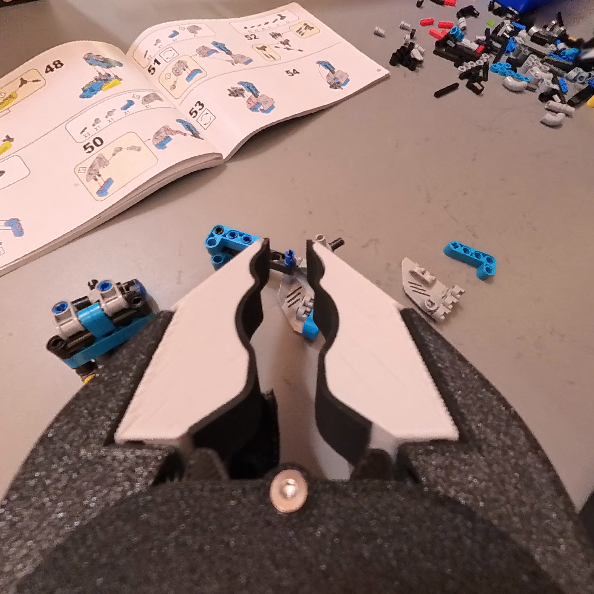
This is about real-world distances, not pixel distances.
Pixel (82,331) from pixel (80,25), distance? Roughly 28 cm
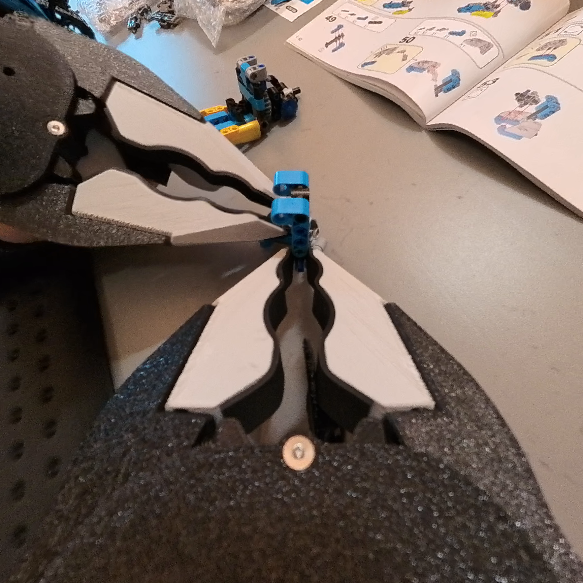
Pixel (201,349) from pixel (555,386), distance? Roughly 15 cm
